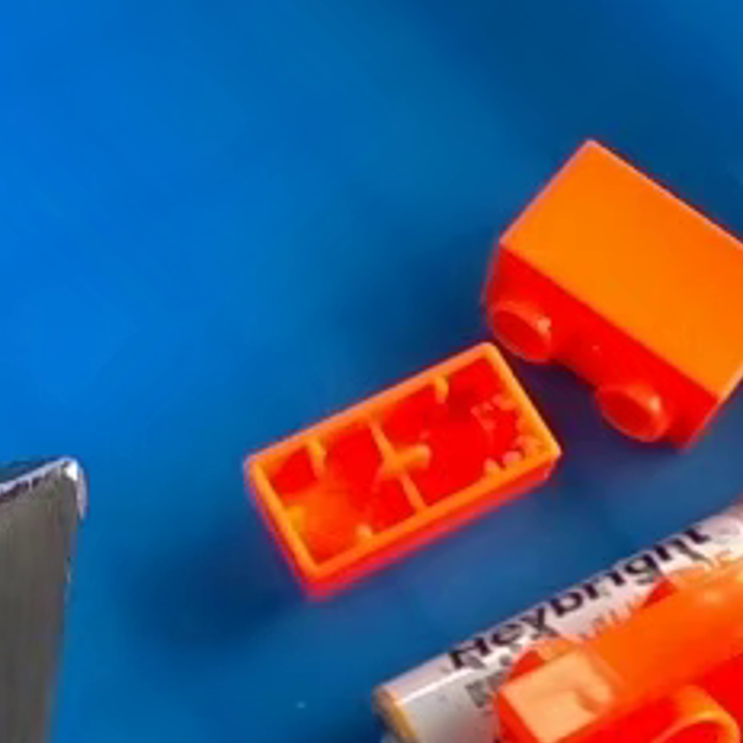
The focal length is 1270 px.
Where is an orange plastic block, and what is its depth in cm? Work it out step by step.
Pixel: (613, 286)
Edges: (520, 219), (738, 376)
Span in pixels = √((738 - 520)² + (376 - 219)²) = 269 px
Real span ≈ 3.3 cm
Distance from the camera = focal length × real span / span in pixels = 1270 × 3.3 / 269 = 15.6 cm
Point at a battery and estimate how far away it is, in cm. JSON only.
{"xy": [437, 706], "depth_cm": 13.9}
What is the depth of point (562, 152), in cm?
18.5
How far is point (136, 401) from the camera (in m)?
0.175
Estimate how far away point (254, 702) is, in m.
0.160
